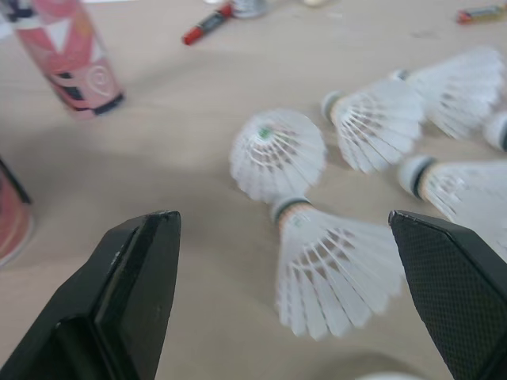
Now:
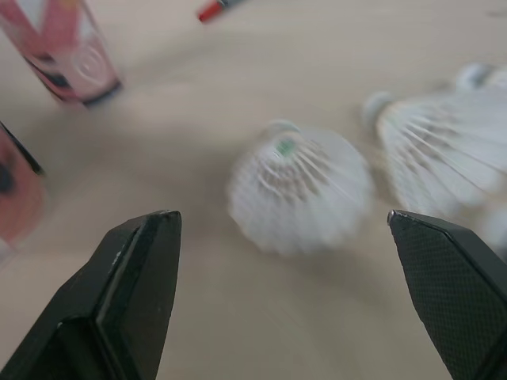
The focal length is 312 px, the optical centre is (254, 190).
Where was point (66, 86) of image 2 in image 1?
[81, 99]
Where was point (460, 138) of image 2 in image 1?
[389, 120]
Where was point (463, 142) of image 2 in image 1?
[390, 122]
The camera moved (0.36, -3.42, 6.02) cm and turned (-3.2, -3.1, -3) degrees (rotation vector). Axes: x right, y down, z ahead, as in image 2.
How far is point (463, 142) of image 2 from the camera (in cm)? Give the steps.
Match in image 1: (390, 122)
Lens distortion: small
With the camera's turn undone = (390, 122) rotated by (3.2, 3.1, 3) degrees = (417, 109)
Shift in x = 417 − 463 = -46 px
Pixels from centre = 417 − 254 = 163 px
Depth = (focal length × move right − pixels from centre × move ahead) / shift = (312 × 0.36 − 163 × 6.02) / (-46) = (112.32 − 981.26) / (-46) = -868.94 / (-46) = 18.9 cm
